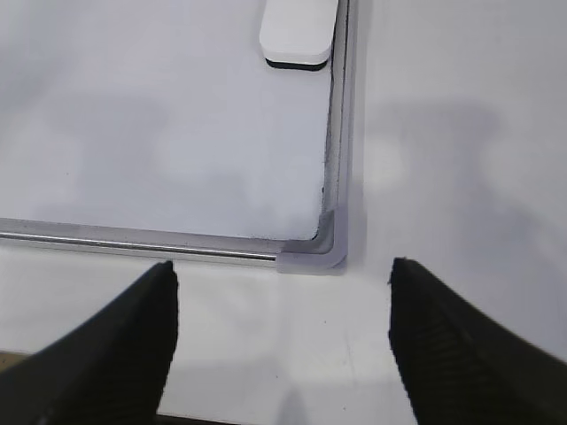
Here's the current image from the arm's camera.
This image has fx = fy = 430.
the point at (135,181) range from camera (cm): 33.3
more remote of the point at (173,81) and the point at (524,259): point at (173,81)
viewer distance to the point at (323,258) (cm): 28.2
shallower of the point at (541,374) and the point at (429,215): point at (541,374)
